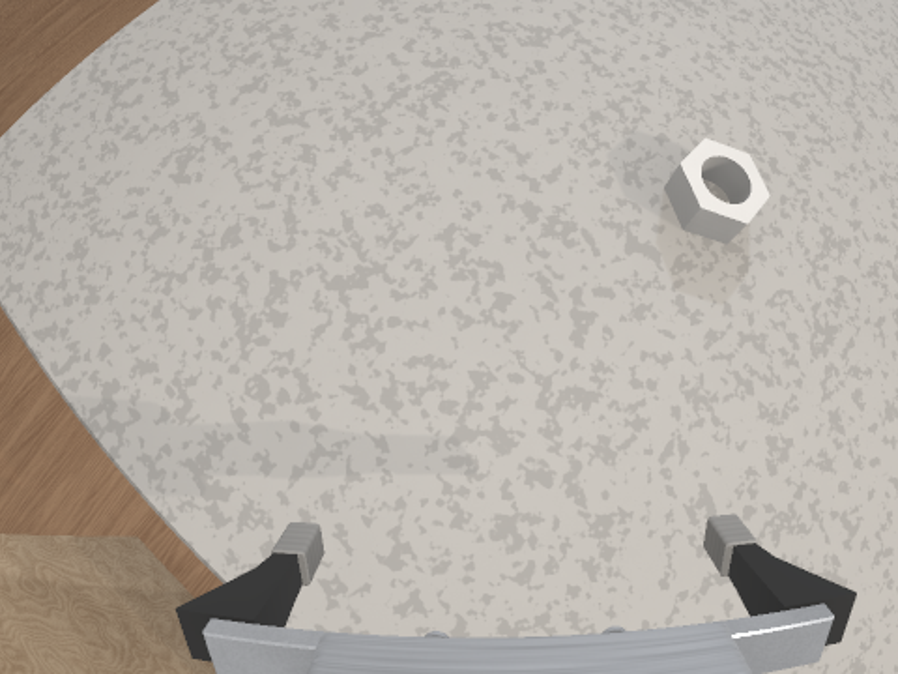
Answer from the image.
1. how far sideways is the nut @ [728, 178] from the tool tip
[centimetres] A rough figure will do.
Right: 10cm.
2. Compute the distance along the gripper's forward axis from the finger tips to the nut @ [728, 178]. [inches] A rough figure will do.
5in.
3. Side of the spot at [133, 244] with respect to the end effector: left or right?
Left.
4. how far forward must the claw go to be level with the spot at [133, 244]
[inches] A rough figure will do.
3in.
